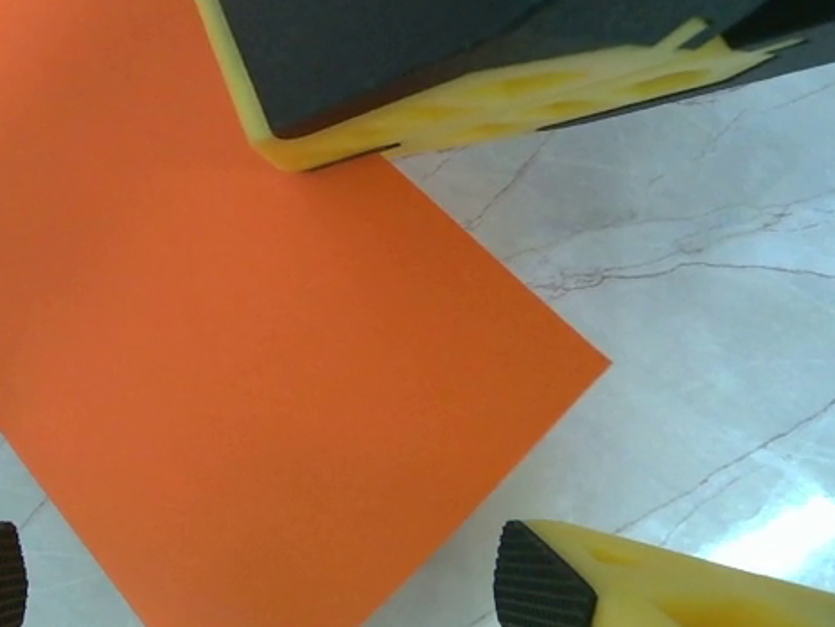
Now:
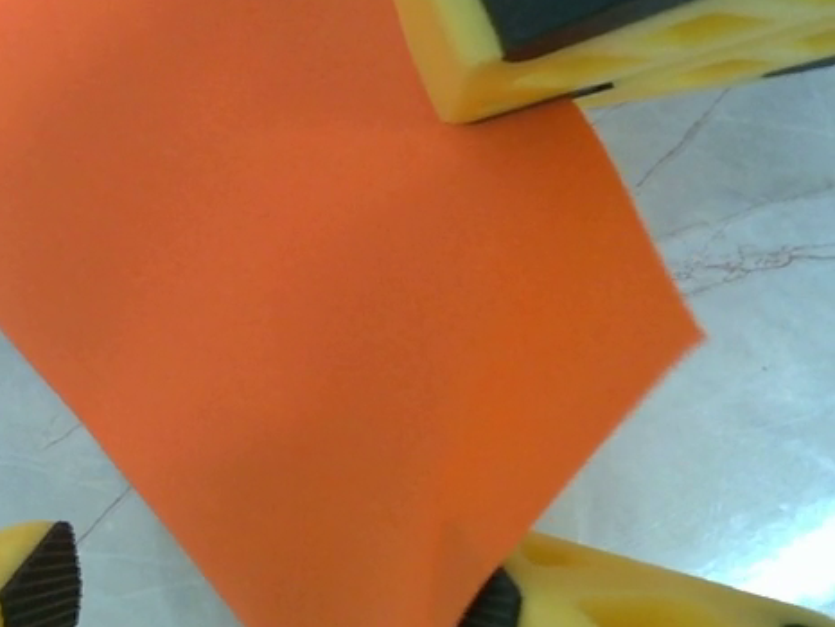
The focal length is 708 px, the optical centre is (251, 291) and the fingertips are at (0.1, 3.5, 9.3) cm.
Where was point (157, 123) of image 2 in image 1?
[57, 169]
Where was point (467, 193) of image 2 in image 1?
[316, 230]
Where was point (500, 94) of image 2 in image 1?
[309, 153]
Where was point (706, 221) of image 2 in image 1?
[534, 248]
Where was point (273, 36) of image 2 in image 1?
[146, 94]
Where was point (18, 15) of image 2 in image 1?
out of view
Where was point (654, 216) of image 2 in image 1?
[493, 244]
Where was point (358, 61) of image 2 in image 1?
[218, 117]
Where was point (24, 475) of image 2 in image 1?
out of view
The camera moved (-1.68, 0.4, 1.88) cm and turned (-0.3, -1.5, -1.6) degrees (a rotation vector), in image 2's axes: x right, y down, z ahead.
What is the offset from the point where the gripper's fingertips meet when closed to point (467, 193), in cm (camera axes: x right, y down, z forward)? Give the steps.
In image 1: (316, 230)
Lens distortion: small
With the camera's turn undone = (316, 230) rotated by (0.3, 1.5, 1.6) degrees = (337, 228)
Shift in x = 337 - 467 = -130 px
Pixels from centre = 337 - 251 = 86 px
Depth = (focal length * move right - pixels from centre * move ahead) / shift = (708 * (-1.68) - 86 * 1.88) / (-130) = (-1189.44 - 161.68) / (-130) = -1351.12 / (-130) = 10.4 cm
Right of the camera = (x - centre x) * depth / focal length = (467 - 251) * 10.4 / 708 = 3.2 cm
Down from the camera = (y - centre y) * depth / focal length = (193 - 291) * 10.4 / 708 = -1.4 cm
Offset = (right, down, depth) - fingertips = (3.2, -1.4, 10.4) - (0.1, 3.5, 9.3) = (3.1, -4.9, 1.1) cm
Would the fingertips close on that exact spot? no
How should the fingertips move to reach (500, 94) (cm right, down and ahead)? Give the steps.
In image 1: (309, 153)
Lens distortion: small
With the camera's turn undone = (309, 153) rotated by (0.3, 1.5, 1.6) degrees = (332, 151)
Shift in x = 332 - 500 = -168 px
Pixels from centre = 332 - 251 = 81 px
Depth = (focal length * move right - pixels from centre * move ahead) / shift = (708 * (-1.68) - 81 * 1.88) / (-168) = (-1189.44 - 152.28) / (-168) = -1341.72 / (-168) = 8.0 cm
Right of the camera = (x - centre x) * depth / focal length = (500 - 251) * 8.0 / 708 = 2.8 cm
Down from the camera = (y - centre y) * depth / focal length = (94 - 291) * 8.0 / 708 = -2.2 cm
Offset = (right, down, depth) - fingertips = (2.8, -2.2, 8.0) - (0.1, 3.5, 9.3) = (2.7, -5.7, -1.3) cm
Would the fingertips close on that exact spot? no
